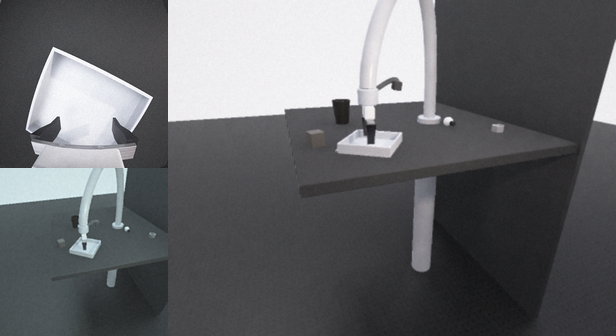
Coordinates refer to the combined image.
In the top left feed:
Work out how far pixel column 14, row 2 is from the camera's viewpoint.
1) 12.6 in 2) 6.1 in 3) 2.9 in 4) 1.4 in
2
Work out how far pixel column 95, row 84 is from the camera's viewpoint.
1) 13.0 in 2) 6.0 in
2
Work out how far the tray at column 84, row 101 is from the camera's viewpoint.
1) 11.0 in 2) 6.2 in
2
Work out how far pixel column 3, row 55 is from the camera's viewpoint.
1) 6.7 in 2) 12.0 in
1
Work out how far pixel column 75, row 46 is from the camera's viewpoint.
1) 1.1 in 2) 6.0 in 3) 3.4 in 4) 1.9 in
2
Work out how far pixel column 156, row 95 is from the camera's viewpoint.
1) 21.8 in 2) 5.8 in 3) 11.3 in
2
